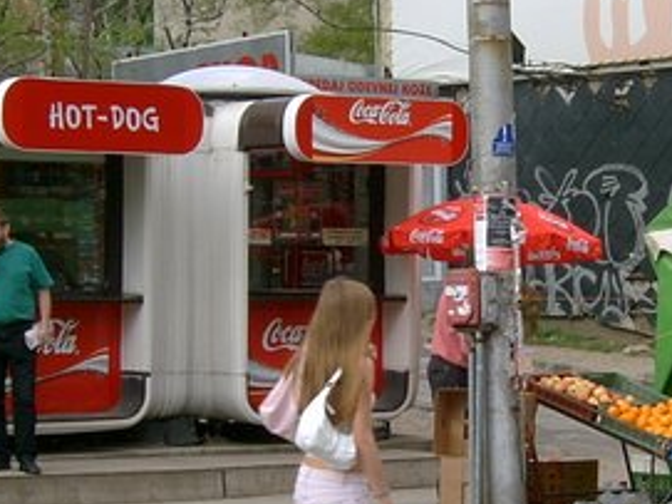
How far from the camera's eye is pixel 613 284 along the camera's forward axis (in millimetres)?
28805

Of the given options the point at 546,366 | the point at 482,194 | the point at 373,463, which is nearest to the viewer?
the point at 373,463

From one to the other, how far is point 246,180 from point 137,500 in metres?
2.91

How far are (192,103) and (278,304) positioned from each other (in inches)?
85.9

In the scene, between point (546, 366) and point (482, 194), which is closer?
point (482, 194)

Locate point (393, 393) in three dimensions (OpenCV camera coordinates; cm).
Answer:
(49, 122, 1725)

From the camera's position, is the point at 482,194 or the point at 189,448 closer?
the point at 482,194

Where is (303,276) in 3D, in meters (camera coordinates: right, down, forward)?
(-0.27, 0.21, 17.06)

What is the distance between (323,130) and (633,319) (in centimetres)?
1349

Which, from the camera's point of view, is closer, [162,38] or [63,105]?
[63,105]

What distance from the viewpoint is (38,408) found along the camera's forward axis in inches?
605

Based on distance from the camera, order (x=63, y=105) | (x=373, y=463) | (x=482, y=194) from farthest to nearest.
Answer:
(x=63, y=105) > (x=482, y=194) > (x=373, y=463)

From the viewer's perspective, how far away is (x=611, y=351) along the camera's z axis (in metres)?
27.4

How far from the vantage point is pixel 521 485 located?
12345mm

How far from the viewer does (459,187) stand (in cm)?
3292

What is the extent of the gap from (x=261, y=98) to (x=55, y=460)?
364cm

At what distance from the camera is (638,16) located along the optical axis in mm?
28744

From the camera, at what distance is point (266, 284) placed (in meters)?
16.9

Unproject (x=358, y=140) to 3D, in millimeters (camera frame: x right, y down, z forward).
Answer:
(179, -889, 16012)

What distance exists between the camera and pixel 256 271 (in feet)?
55.2

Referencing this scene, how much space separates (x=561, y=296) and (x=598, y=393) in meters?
16.9

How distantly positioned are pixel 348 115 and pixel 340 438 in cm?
844

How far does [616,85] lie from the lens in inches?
1141
